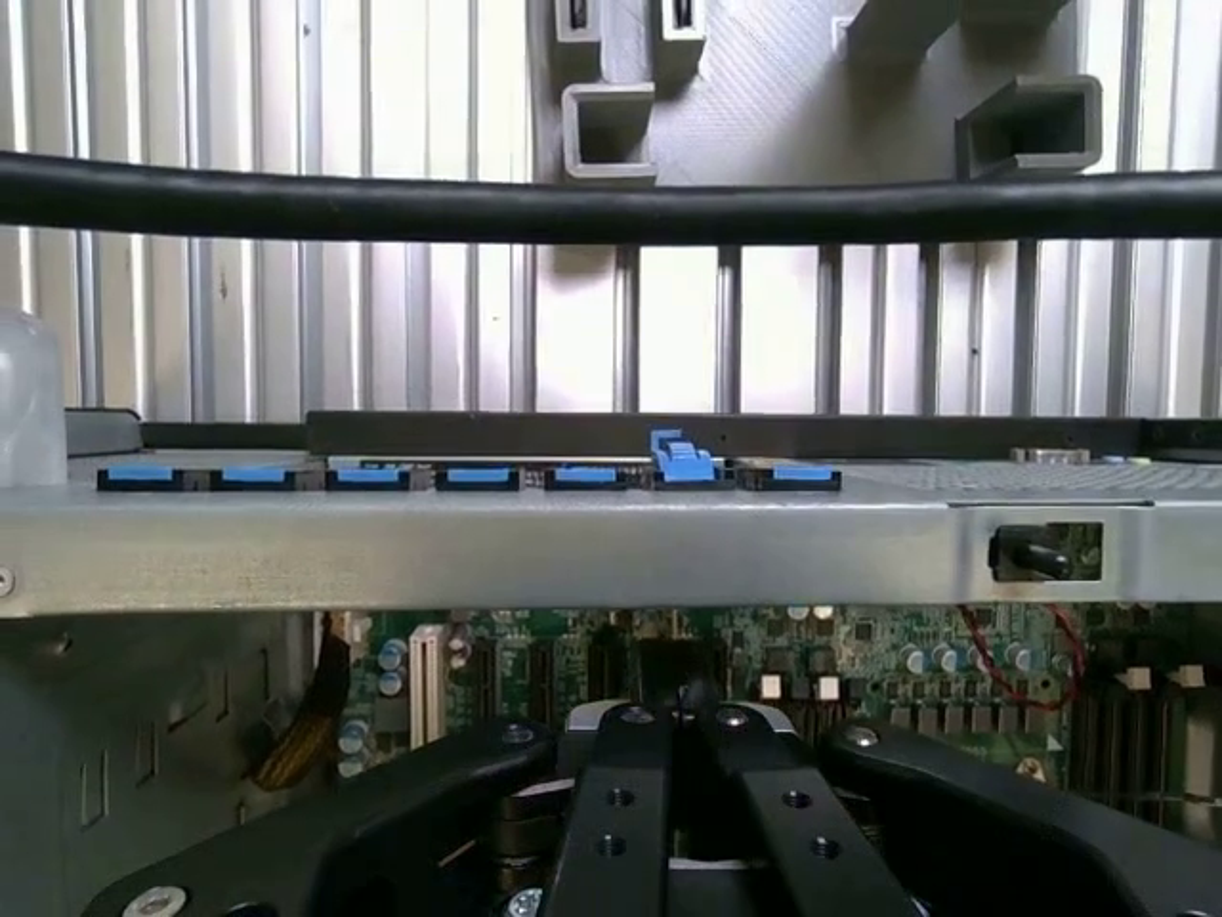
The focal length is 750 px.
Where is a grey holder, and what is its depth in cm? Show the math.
Location: (1037, 125)
Opposite edges: (956, 129), (1101, 124)
Apparent span = √((1101 − 956)² + (129 − 124)²) = 145 px
True span ≈ 4.8 cm
Depth = focal length × true span / apparent span = 750 × 4.8 / 145 = 24.8 cm
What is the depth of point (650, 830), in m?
0.08
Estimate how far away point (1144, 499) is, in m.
0.13
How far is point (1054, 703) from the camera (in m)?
0.28
